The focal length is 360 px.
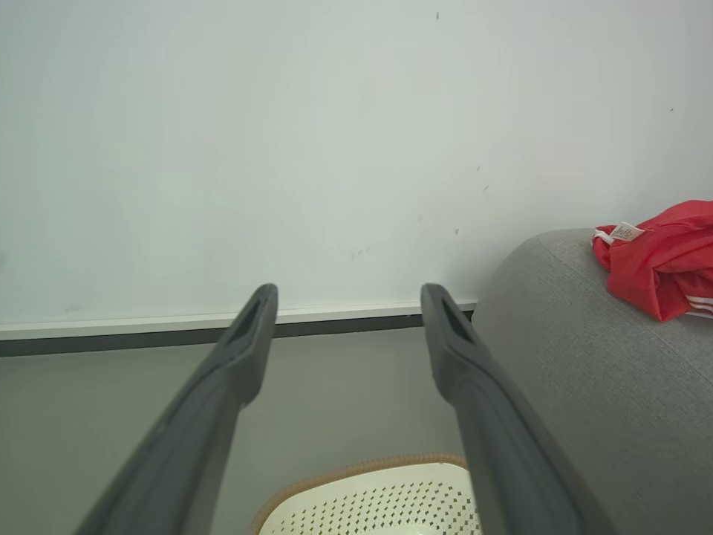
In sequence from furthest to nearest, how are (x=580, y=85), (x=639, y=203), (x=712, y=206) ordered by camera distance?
(x=639, y=203), (x=580, y=85), (x=712, y=206)

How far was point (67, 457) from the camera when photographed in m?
0.481

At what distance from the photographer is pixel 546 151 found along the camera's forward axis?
27.19 inches

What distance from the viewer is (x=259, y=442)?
56.2 cm

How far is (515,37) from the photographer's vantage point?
56.1 centimetres

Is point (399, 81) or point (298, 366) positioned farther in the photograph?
point (298, 366)

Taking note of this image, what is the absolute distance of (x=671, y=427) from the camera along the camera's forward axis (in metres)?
0.388

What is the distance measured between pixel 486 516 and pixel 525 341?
57.6 centimetres

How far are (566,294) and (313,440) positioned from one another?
458 mm

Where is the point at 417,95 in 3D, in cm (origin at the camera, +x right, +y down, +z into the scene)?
(9.4, -26.6, 56.7)

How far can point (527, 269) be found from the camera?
1.967 ft

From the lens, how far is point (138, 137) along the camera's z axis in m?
0.486

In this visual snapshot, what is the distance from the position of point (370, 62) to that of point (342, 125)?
9.3cm

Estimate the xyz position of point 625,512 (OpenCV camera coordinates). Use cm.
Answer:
(33.6, 30.4, 42.1)

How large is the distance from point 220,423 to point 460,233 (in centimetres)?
72.0

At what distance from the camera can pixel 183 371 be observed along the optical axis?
2.101 feet

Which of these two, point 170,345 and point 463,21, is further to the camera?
point 170,345

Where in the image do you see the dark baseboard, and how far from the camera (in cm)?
(93, 341), 62.5 cm

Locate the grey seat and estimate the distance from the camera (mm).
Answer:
(651, 416), 407 mm
